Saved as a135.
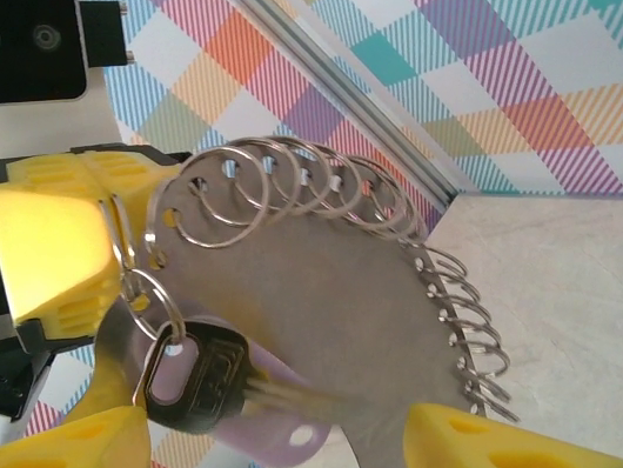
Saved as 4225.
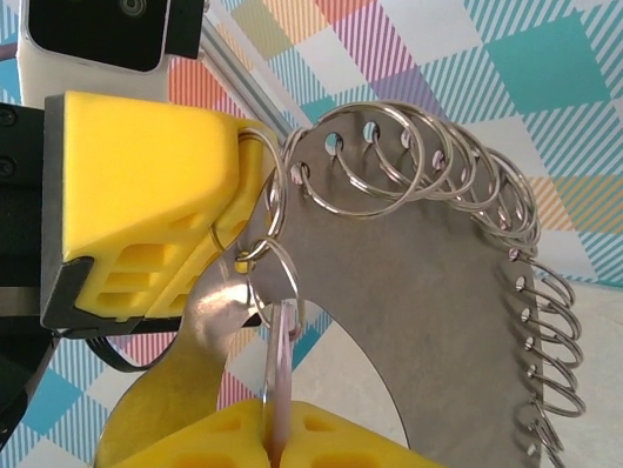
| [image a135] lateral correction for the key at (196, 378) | 16 millimeters to the left |
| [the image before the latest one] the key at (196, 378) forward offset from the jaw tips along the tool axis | 7 millimeters |
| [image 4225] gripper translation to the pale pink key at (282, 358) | 1 millimeter to the right, 23 millimeters up, 7 millimeters back |
